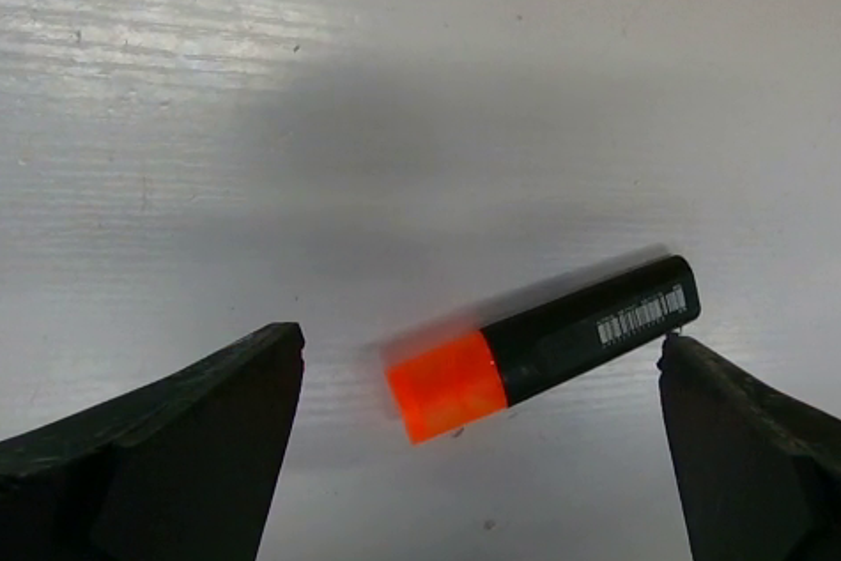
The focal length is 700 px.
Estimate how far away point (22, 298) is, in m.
0.187
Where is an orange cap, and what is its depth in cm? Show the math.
Location: (447, 388)
Opposite edges: (398, 406), (495, 367)
Size in the image = sqrt((495 - 398)^2 + (406 - 367)^2) = 105 px
Actual size: about 3.1 cm
Distance from the camera = focal length * actual size / size in the image = 700 * 3.1 / 105 = 20.7 cm
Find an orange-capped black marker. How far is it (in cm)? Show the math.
Location: (514, 358)
Opposite edges: (398, 405), (694, 287)
Size in the image = sqrt((694 - 398)^2 + (405 - 287)^2) = 319 px
Actual size: about 10.3 cm
Distance from the camera = focal length * actual size / size in the image = 700 * 10.3 / 319 = 22.6 cm
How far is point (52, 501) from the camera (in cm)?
6.9
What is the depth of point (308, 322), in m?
0.209
